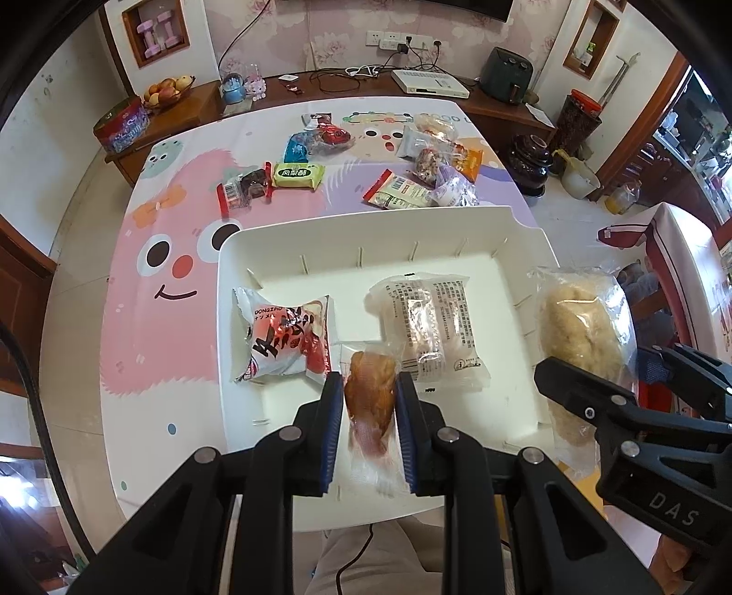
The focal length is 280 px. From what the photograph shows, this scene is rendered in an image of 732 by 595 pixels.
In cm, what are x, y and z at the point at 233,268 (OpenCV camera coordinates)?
(-11.9, -3.8, 23.5)

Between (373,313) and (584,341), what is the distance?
216mm

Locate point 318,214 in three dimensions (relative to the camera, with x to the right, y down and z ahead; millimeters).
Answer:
(-57, -119, 335)

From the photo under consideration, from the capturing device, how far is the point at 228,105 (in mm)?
904

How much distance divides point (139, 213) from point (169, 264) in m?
0.153

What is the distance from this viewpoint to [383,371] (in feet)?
0.371

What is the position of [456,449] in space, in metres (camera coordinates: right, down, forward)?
(0.026, 0.039, 0.069)

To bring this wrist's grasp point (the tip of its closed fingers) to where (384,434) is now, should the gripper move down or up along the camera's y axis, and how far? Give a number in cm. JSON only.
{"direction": "down", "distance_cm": 1.9}

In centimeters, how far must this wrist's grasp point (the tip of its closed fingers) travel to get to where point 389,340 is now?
13.6

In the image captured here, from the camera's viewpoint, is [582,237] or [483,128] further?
[582,237]

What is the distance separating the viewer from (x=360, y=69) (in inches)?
40.45

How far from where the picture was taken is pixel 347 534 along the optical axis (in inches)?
14.67

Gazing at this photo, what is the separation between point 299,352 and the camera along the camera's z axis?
23.3 centimetres

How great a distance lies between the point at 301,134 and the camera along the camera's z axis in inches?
14.00

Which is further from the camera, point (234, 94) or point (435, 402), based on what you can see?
point (234, 94)

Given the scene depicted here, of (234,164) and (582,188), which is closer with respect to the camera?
(234,164)

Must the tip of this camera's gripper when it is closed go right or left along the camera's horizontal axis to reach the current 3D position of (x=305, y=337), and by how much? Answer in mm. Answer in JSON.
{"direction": "left", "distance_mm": 47}

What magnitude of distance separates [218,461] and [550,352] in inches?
5.33

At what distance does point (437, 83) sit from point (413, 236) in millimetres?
1233

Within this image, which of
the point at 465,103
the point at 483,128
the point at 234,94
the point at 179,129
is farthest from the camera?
the point at 483,128

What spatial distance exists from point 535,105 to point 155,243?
1.917 meters

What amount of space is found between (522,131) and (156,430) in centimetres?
175.6

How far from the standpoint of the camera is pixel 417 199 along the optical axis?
13.14 inches

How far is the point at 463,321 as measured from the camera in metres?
0.251

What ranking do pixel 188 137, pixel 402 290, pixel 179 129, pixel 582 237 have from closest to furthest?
pixel 402 290
pixel 188 137
pixel 179 129
pixel 582 237

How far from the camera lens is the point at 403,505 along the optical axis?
0.170 m

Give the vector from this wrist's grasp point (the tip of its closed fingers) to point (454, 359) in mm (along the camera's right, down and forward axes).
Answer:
(82, 9, 112)
